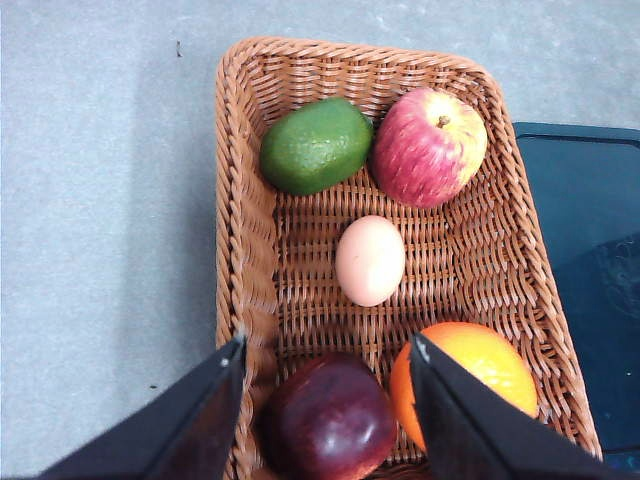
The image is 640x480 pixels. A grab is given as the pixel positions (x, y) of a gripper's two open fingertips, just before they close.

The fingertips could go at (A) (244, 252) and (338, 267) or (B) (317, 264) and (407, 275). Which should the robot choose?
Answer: B

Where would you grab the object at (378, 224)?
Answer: [[315, 263], [409, 272]]

